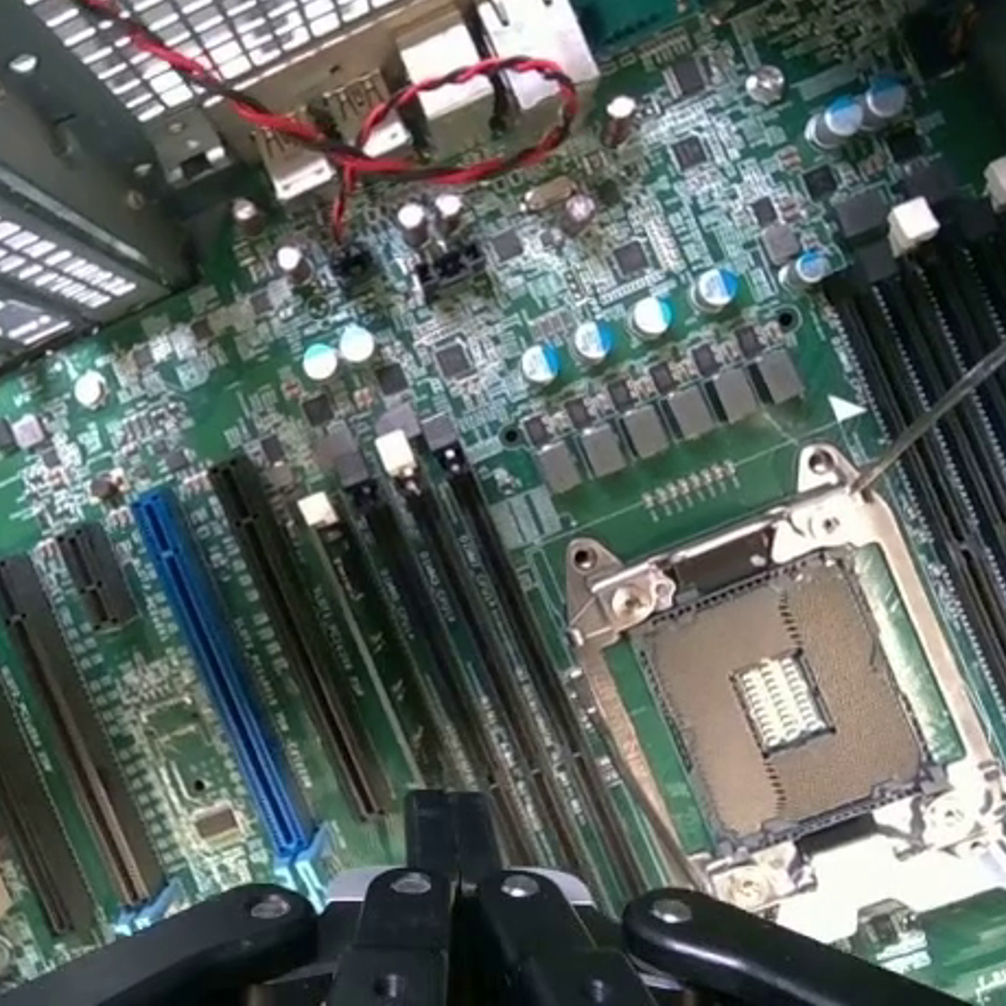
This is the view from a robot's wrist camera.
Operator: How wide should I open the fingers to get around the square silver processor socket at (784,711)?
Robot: around 7.8 cm
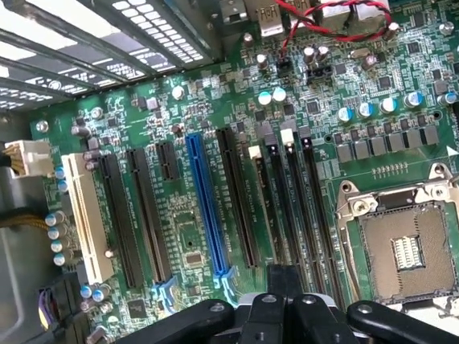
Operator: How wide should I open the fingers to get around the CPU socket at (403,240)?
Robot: around 4.8 cm
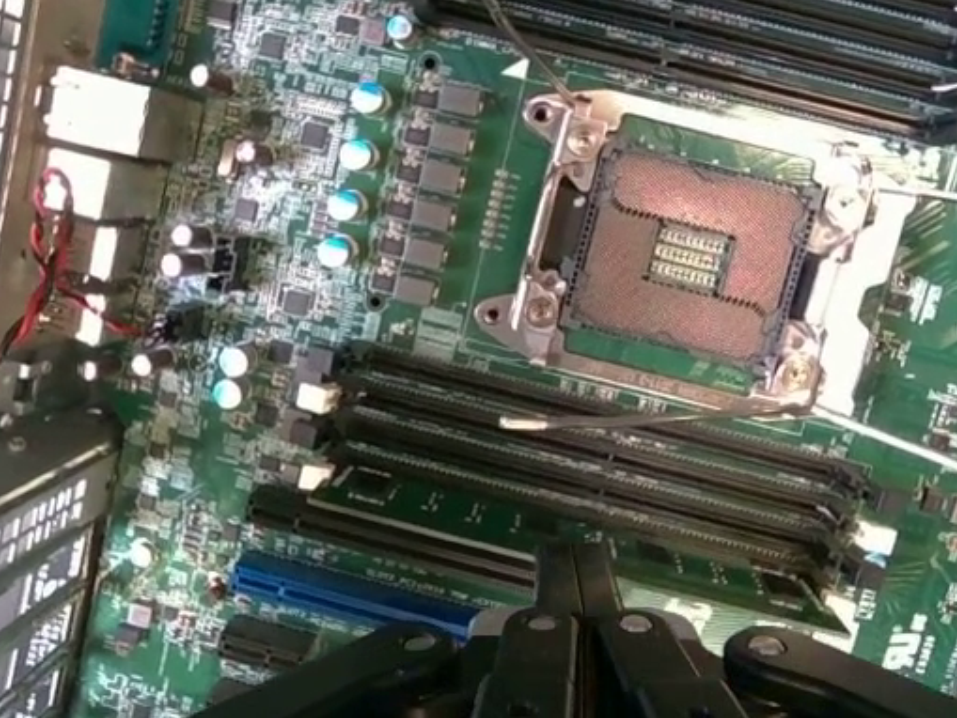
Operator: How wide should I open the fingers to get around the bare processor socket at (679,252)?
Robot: around 8.8 cm
